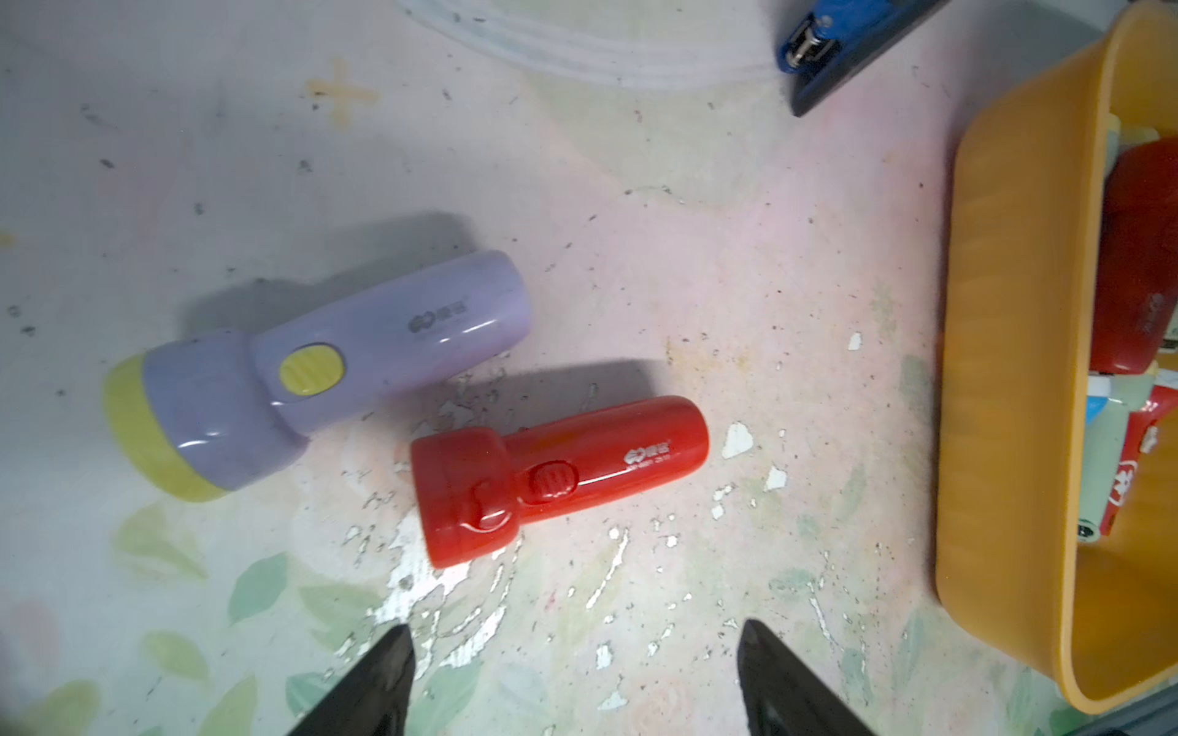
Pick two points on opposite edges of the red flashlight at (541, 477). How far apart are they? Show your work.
Actual span ≈ 11.6 cm
Edge pixels: (419, 505), (709, 439)
Span in pixels = √((709 - 419)² + (505 - 439)²) = 297 px
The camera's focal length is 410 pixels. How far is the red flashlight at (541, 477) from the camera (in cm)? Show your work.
Distance = focal length × actual span / span in pixels = 410 × 11.6 / 297 = 16.0 cm
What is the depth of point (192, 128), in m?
0.141
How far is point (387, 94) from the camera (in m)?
0.160
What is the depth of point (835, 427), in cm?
24.8
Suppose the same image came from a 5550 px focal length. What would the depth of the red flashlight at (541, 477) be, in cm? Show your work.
Distance = focal length × actual span / span in pixels = 5550 × 11.6 / 297 = 216.8 cm
